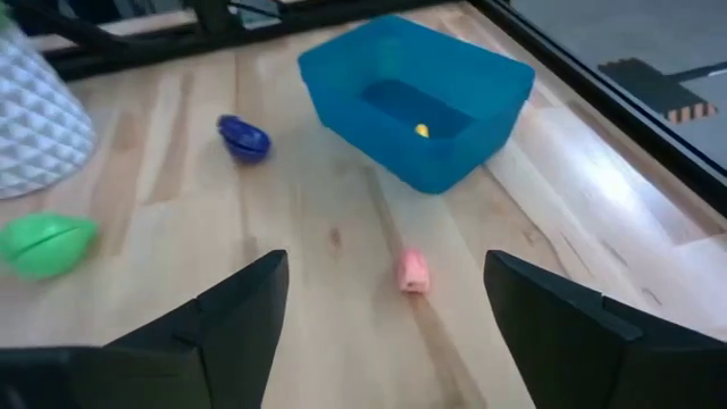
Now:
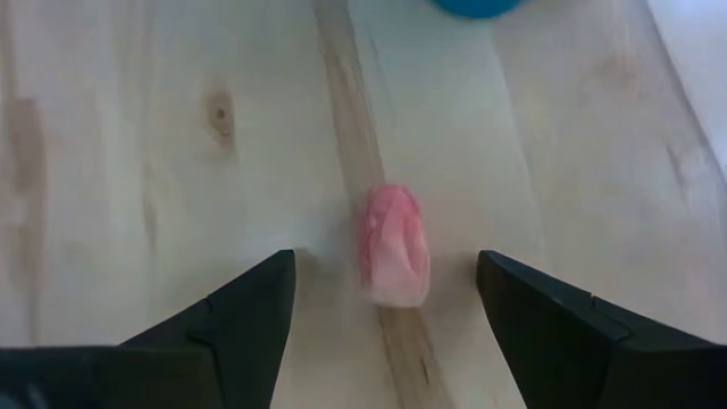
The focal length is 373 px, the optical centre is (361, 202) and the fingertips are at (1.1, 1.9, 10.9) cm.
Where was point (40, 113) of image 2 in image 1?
[257, 241]
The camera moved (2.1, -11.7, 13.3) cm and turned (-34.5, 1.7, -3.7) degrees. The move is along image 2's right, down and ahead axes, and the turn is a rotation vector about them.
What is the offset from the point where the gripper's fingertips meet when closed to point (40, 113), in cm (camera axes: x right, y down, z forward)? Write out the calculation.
In image 1: (257, 241)
Lens distortion: small
With the camera's turn undone = (257, 241) rotated by (34.5, -1.7, 3.7) degrees = (235, -10)
Shift in x = 235 - 40 = 195 px
Pixels from centre = 235 - 361 = -126 px
Depth = (focal length · move right - pixels from centre · move ahead) / shift = (373 · 2.1 - (-126) · 13.3) / 195 = (783.3 - (-1675.8)) / 195 = 2459.1 / 195 = 12.6 cm
Right of the camera ≈ -11.0 cm
Down from the camera ≈ -3.1 cm
From the fingertips = (right, down, depth) - fingertips = (-11.0, -3.1, 12.6) - (1.1, 1.9, 10.9) = (-12.1, -5.0, 1.7) cm
Between the fingers? no
